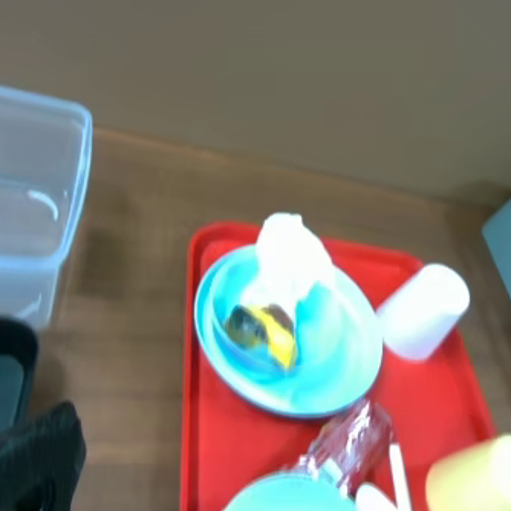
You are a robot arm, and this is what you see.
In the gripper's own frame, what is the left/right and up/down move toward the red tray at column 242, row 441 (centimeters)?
6.6 cm left / 23.4 cm down.
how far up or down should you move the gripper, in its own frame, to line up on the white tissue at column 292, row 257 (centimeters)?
12.3 cm down.
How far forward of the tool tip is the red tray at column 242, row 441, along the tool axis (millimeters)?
214 mm.
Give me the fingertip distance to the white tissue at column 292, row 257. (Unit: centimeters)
34.0 cm.
